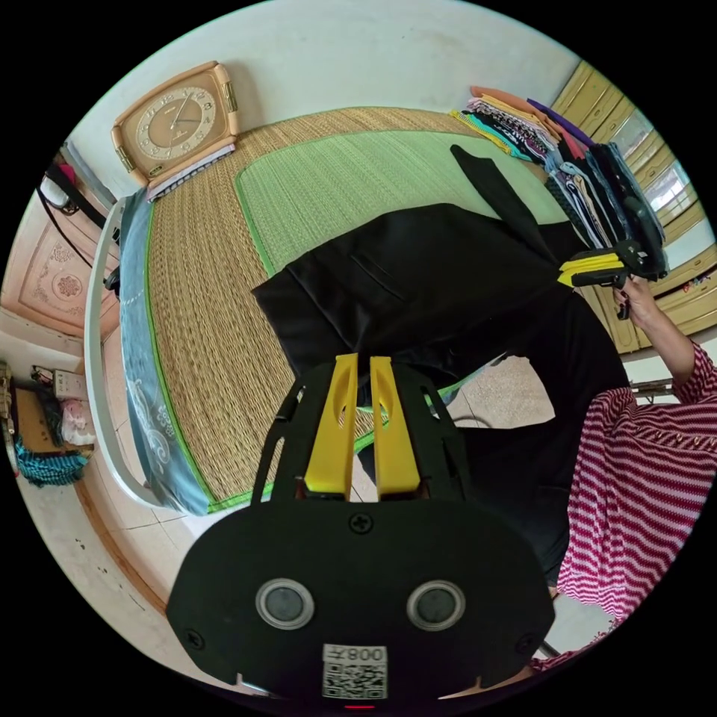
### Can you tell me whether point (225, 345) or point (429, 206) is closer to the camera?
point (225, 345)

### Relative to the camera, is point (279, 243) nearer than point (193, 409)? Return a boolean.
false

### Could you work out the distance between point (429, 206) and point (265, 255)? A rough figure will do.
309 millimeters

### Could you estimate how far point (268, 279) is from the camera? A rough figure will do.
277 millimeters

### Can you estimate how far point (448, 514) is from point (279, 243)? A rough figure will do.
375 millimeters

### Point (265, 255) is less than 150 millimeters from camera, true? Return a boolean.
false

